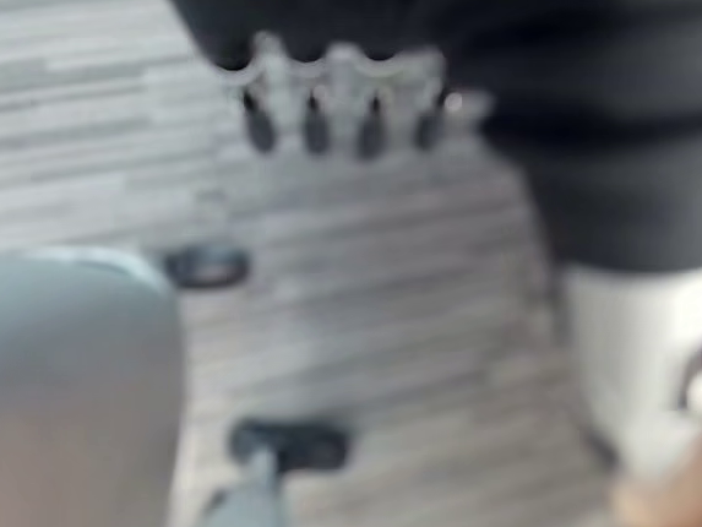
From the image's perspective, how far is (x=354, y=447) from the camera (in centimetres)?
61.3

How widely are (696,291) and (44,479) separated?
0.763ft

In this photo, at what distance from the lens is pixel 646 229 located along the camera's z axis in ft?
0.348

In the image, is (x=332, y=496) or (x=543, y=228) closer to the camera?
(x=543, y=228)

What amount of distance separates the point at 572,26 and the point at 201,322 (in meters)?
0.574

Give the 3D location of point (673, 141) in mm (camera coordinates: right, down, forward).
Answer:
(72, -27, 87)

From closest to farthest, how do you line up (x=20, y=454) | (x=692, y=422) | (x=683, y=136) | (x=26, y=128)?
(x=683, y=136) → (x=20, y=454) → (x=692, y=422) → (x=26, y=128)

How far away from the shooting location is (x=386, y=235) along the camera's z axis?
0.591 m

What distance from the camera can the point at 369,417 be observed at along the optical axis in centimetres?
61.5

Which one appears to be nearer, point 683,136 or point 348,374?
point 683,136

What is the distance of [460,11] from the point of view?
0.093 meters

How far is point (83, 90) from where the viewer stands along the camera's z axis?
55.1 centimetres

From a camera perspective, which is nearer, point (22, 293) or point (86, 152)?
point (22, 293)

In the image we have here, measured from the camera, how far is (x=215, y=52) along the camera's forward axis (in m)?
0.104

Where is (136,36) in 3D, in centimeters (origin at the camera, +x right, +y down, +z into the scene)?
(-30.5, -32.4, 56.1)

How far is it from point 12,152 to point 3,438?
58.7 centimetres

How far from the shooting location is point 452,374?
24.81 inches

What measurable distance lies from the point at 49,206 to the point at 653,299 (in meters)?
0.670

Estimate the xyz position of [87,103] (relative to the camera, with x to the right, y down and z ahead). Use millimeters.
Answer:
(-371, -225, 551)

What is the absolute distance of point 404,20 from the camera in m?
0.092

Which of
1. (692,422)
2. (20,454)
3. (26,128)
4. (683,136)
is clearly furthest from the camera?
(26,128)

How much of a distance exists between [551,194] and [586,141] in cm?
2.0

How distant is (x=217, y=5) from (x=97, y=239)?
1.859ft
